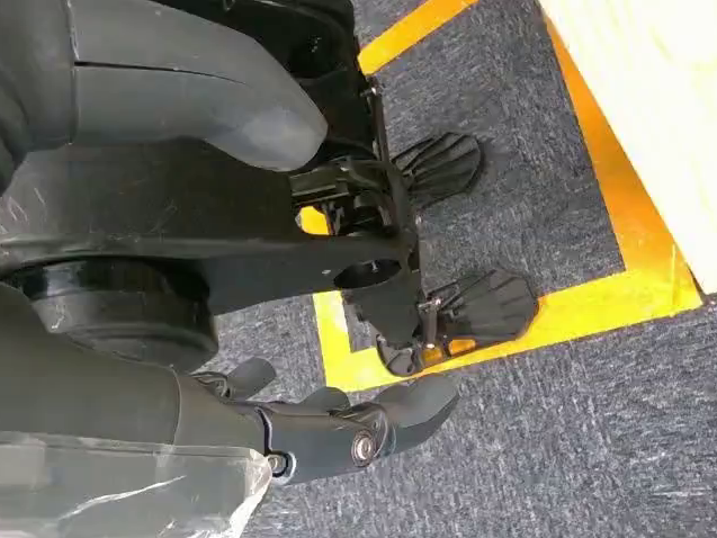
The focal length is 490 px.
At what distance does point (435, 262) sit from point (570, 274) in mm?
153

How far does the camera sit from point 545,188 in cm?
54.5

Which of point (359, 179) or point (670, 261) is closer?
point (359, 179)

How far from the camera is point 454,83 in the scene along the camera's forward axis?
61.9cm

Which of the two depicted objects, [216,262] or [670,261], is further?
[670,261]

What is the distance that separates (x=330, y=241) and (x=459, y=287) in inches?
13.36

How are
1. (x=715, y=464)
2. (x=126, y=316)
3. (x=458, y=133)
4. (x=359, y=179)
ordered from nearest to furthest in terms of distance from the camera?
1. (x=126, y=316)
2. (x=359, y=179)
3. (x=715, y=464)
4. (x=458, y=133)

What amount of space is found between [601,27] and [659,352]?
43.6cm

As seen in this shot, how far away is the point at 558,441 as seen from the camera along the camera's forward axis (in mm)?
502

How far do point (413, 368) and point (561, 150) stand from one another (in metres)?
0.29

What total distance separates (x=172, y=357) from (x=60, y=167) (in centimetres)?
9.5

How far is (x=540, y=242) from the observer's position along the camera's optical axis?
0.54 m

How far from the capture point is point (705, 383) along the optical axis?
17.71 inches

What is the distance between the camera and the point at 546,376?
516 mm

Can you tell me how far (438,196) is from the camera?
0.61 metres

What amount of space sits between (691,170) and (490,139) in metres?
0.40

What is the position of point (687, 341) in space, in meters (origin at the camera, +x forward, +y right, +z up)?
(0.460, 0.299, -0.066)

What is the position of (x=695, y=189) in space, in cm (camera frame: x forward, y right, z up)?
(22.3, 14.8, 3.5)

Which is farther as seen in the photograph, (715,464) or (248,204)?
(715,464)

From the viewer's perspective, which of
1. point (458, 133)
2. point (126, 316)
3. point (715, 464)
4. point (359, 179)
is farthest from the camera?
point (458, 133)

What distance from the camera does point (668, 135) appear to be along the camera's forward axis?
0.17 m

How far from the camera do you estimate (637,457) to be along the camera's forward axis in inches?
18.37

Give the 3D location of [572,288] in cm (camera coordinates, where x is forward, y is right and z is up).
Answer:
(51.7, 22.0, -2.1)
